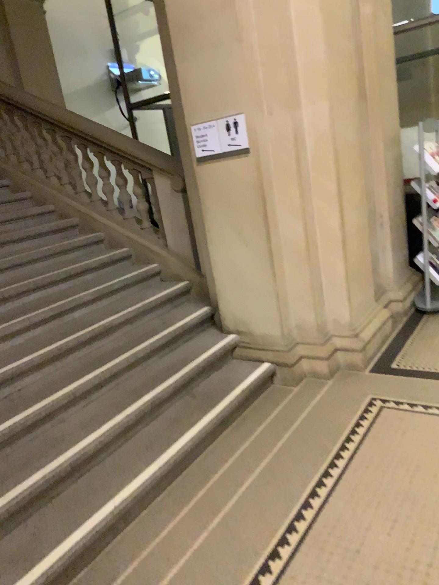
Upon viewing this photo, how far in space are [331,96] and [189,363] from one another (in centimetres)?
199

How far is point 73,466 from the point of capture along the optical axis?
2.41 m

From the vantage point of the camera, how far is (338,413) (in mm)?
2881

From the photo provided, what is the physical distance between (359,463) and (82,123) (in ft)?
12.4

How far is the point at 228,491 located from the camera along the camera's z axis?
93.3 inches

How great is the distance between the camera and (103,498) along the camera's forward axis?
2236 mm

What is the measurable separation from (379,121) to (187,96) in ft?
5.81

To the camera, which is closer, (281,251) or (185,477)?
(185,477)

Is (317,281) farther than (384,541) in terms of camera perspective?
Yes

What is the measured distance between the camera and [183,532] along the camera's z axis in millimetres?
2154

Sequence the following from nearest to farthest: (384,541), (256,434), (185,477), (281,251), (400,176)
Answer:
(384,541) < (185,477) < (256,434) < (281,251) < (400,176)

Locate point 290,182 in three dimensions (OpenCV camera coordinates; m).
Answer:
(0.48, -0.69, 3.22)

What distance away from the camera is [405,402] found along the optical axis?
289 centimetres

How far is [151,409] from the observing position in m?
2.96

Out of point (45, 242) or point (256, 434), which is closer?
point (256, 434)

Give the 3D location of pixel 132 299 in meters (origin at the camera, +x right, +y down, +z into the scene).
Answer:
(-0.67, 0.10, 3.77)

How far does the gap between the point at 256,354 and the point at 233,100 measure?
174cm

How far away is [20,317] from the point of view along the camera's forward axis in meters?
3.31

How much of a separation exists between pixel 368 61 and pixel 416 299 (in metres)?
2.05

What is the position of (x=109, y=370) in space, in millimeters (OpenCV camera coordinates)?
(-689, 534, 3074)

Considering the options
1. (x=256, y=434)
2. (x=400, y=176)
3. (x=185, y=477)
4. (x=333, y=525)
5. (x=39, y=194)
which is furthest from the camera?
(x=39, y=194)

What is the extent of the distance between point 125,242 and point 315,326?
1.94 metres

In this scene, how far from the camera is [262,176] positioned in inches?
124
